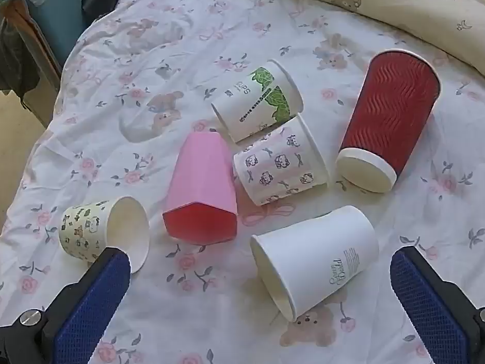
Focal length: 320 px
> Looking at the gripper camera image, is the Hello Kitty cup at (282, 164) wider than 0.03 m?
yep
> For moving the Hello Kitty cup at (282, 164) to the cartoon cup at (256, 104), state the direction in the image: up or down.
up
